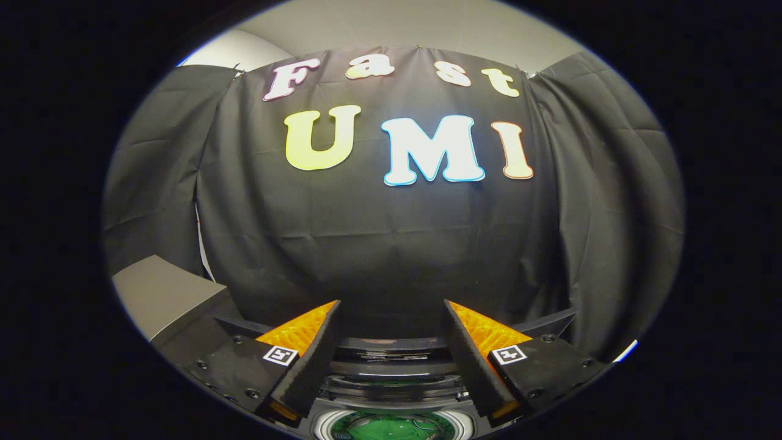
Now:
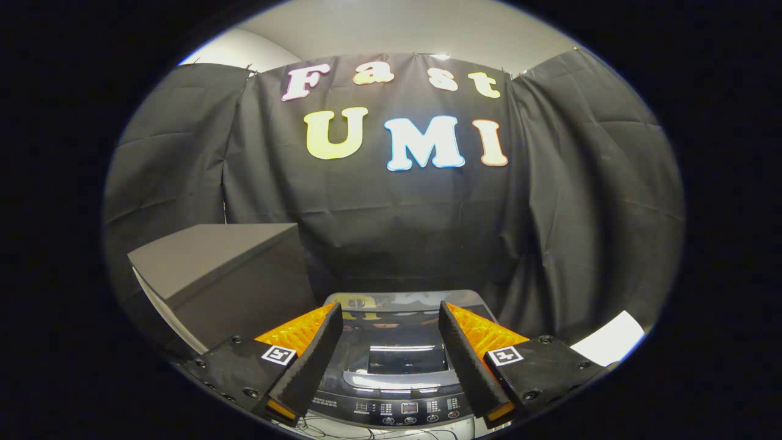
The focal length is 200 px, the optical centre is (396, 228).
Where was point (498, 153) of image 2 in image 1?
[523, 163]
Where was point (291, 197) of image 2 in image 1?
[268, 217]
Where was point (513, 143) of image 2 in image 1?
[537, 152]
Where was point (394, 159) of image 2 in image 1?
[394, 171]
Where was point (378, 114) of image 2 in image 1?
[374, 113]
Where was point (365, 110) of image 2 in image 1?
[358, 108]
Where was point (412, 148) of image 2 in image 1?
[416, 156]
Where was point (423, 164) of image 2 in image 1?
[430, 176]
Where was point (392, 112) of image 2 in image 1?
[391, 110]
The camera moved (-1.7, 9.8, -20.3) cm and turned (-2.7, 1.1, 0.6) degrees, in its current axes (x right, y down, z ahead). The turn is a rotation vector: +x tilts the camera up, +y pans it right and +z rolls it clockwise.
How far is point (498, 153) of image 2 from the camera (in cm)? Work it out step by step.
In image 1: (523, 163)
Lens distortion: too large to triangulate
Depth by eye ≈ 88.5 cm
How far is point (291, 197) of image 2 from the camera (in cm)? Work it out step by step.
In image 1: (268, 217)
Lens distortion: too large to triangulate
Depth by eye ≈ 88.3 cm
